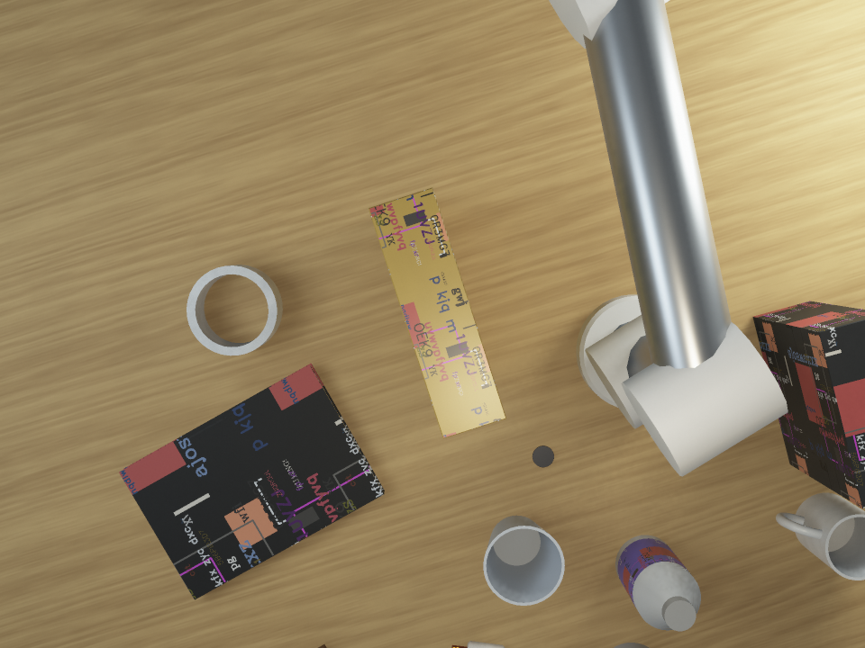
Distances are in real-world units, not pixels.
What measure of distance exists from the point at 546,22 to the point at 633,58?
0.316m

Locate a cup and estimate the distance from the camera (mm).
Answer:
(523,562), 1260 mm

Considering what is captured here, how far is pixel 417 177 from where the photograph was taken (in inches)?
48.55

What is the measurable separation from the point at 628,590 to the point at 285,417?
0.403m

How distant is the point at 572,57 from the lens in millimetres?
1225

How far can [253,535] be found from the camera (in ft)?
4.068

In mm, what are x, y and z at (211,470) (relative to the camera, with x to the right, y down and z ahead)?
(-237, 157, 1234)

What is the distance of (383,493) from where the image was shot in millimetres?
1238

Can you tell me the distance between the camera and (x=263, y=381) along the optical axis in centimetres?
124.8

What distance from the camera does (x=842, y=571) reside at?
1180 millimetres

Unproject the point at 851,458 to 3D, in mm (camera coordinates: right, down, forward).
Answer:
(381, 122, 1045)

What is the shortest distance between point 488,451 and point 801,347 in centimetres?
35.0

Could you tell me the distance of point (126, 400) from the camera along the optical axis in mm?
1248

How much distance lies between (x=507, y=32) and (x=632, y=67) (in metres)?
0.324

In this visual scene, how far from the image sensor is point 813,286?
1.245 metres

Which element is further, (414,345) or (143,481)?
(143,481)

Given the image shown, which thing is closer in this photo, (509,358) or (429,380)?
(429,380)

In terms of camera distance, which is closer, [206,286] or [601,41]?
[601,41]
